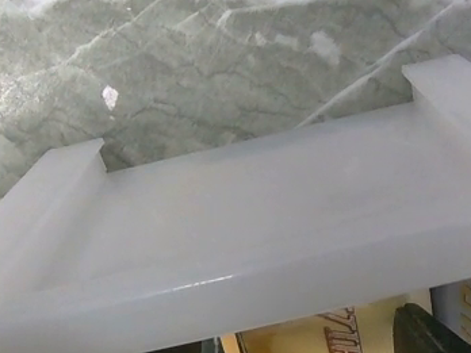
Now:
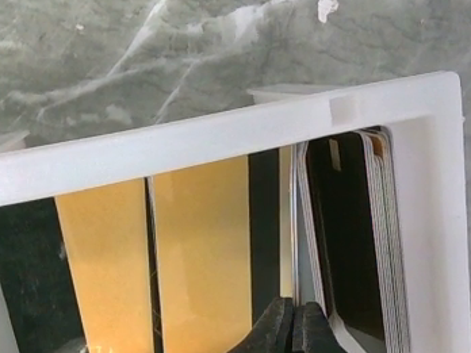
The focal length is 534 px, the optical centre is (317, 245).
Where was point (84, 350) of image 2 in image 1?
moved
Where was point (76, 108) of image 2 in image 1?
[272, 23]
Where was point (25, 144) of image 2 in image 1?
[191, 54]
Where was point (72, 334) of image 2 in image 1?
moved
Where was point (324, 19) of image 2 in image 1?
out of view
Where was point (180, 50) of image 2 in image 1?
out of view
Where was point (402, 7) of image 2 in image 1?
out of view
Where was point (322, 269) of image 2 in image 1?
out of view
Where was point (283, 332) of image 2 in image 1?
on the gripper
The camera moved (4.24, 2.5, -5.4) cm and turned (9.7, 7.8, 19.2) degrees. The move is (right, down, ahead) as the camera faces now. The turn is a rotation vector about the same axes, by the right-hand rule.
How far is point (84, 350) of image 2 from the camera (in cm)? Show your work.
Match in image 1: it moved, so can't triangulate
Depth by eye ≈ 20.2 cm
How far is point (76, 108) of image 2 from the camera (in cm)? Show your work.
Match in image 1: (272, 23)
Lens distortion: small
Corrected for the turn = (272, 23) rotated by (-9.7, -7.8, -19.2) degrees = (148, 155)
Parallax in x = 148 − 76 = 72 px
Pixels from centre = 148 − 317 = -169 px
Depth = (focal length × move right − pixels from centre × move ahead) ÷ parallax = (534 × 4.24 − (-169) × (-5.4)) ÷ 72 = (2264.16 − 912.6) ÷ 72 = 1351.56 ÷ 72 = 18.8 cm
